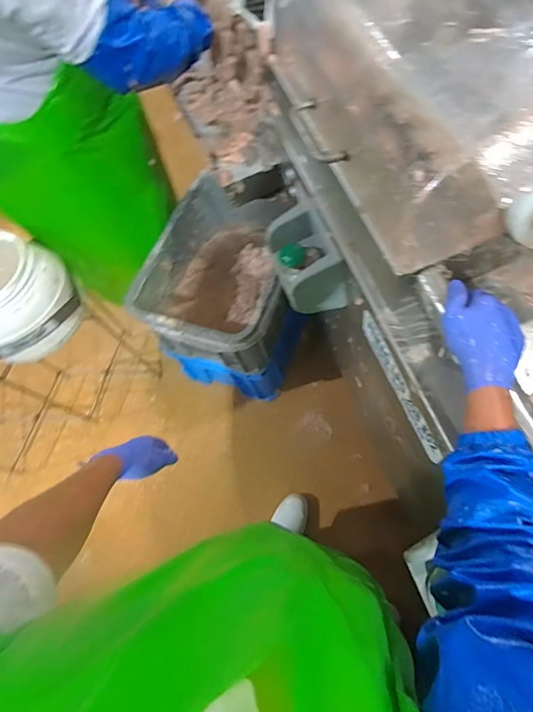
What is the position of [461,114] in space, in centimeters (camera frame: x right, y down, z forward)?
(19.9, -24.6, 40.1)

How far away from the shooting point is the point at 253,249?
1.451 meters

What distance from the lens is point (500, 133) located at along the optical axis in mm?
385

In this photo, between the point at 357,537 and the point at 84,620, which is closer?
the point at 84,620

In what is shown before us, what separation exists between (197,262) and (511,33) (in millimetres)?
1138

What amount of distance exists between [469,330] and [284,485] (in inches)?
46.44

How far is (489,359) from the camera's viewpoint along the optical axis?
455 mm

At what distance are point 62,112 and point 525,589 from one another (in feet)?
3.514

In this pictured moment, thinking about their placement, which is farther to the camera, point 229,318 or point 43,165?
point 229,318

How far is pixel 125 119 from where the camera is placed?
1034 mm

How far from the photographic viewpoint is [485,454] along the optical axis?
39.9 centimetres

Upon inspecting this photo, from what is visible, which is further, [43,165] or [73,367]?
[73,367]

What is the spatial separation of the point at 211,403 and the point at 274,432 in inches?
10.02

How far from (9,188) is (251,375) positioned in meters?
0.768

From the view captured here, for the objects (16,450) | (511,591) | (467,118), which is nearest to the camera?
(511,591)

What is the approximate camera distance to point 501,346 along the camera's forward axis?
1.509ft

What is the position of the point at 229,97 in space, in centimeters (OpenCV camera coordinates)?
(-10.0, -75.1, 123.4)

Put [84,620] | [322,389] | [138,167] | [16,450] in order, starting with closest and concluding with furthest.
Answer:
1. [84,620]
2. [138,167]
3. [322,389]
4. [16,450]

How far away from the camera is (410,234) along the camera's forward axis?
0.486 metres

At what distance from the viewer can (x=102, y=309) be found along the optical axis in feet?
5.862

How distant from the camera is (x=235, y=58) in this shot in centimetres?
107.4

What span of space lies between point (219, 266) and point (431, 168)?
107.7 cm

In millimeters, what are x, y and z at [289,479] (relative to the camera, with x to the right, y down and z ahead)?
(92, 408, 1552)
